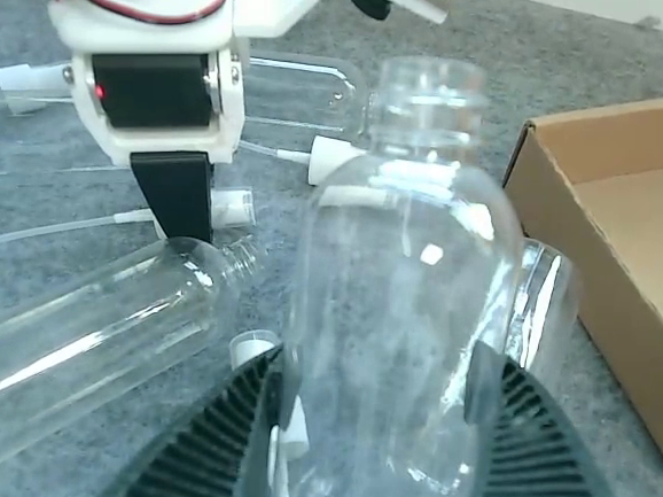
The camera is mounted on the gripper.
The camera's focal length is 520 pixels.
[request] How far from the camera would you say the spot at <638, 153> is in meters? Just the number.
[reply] 0.246
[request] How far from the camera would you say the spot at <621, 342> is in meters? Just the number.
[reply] 0.180
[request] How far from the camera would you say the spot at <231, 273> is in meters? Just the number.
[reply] 0.217
